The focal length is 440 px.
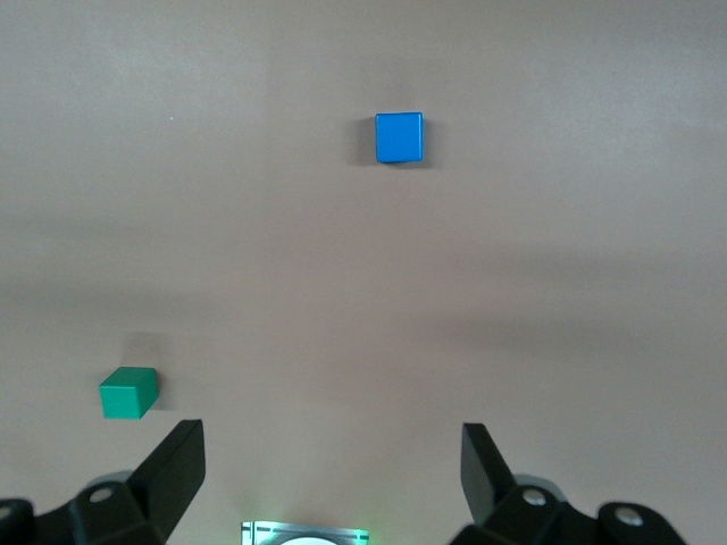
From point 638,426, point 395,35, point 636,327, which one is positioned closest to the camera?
point 395,35

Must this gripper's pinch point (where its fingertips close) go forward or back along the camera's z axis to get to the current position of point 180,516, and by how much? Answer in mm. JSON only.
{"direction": "back", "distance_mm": 34}

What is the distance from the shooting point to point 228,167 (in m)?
0.52

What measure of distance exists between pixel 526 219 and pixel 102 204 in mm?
519

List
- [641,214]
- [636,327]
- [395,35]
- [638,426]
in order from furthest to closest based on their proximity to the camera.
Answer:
1. [638,426]
2. [636,327]
3. [641,214]
4. [395,35]

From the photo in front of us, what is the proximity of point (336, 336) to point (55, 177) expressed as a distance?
39.5cm

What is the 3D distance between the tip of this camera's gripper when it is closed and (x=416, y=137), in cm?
36.5

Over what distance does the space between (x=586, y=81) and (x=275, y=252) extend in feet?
1.36

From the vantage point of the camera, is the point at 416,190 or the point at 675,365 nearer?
the point at 416,190

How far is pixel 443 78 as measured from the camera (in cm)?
49.3

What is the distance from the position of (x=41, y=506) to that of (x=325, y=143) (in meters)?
0.69

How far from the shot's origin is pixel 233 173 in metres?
0.52

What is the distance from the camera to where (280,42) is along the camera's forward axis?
482 mm

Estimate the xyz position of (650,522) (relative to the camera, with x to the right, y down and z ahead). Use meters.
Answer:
(0.061, 0.053, 0.093)

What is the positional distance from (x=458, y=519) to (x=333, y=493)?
197 mm

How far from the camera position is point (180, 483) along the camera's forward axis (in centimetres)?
13.1

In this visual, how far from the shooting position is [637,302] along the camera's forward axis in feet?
1.86

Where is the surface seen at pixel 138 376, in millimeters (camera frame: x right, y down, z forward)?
(-302, 135, 577)

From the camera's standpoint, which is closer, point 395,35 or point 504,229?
point 395,35

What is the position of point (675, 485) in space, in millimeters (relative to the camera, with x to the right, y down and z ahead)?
(457, 313, 645)

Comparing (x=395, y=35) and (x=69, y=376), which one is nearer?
(x=395, y=35)

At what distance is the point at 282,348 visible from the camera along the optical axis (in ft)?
1.93

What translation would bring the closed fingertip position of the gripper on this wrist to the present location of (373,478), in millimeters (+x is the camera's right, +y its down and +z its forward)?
(21, 243, 485)

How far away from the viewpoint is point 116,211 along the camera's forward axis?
0.54m

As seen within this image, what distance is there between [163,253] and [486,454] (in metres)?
0.52

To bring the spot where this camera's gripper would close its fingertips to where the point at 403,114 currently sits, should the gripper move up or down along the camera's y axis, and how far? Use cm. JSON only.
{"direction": "up", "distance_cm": 22.6}

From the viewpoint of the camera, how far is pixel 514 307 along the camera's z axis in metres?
0.57
